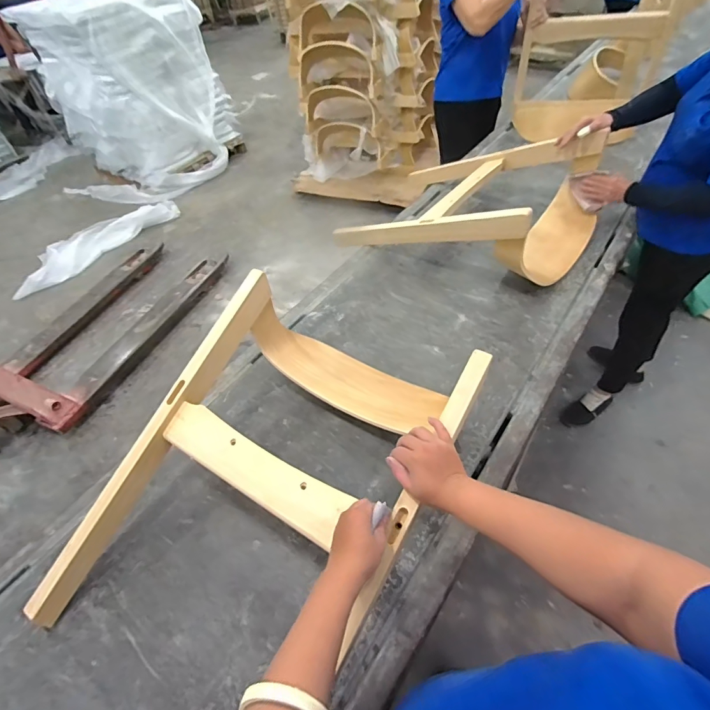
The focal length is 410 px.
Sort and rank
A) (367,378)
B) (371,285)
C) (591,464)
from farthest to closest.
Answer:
(591,464) → (371,285) → (367,378)

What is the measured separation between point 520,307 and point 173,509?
0.965m

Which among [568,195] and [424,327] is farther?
[568,195]

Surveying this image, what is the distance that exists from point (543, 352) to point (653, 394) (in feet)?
3.366

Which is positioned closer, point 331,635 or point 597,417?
point 331,635

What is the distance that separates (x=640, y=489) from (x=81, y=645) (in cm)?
162.5

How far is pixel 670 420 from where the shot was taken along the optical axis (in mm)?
1586

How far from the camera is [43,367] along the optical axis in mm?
2121

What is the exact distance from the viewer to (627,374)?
5.050ft

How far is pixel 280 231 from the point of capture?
2711 mm

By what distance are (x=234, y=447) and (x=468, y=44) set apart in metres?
1.890

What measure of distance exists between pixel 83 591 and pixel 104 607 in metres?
0.057

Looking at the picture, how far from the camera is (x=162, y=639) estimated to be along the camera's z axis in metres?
0.685

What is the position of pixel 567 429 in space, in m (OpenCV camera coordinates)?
(0.855, 0.301, 1.633)

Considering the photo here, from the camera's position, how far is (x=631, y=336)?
1456 millimetres

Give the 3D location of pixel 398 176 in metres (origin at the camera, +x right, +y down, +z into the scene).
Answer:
(0.293, -1.200, 2.724)

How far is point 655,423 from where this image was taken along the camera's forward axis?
5.192ft

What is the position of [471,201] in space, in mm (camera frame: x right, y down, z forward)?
(423, -560, 1476)

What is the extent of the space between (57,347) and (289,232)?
4.803ft

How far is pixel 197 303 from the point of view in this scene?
7.642 feet

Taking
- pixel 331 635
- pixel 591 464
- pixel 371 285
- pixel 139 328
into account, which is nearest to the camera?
pixel 331 635

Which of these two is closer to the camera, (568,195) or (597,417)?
(568,195)

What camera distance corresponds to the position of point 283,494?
657 millimetres
